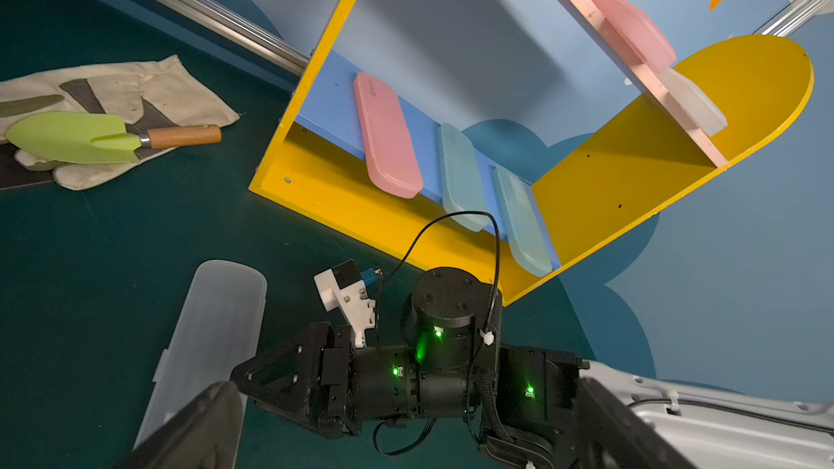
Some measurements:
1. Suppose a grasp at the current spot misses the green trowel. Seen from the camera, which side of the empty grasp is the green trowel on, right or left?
Left
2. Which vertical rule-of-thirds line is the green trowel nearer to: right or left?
Left
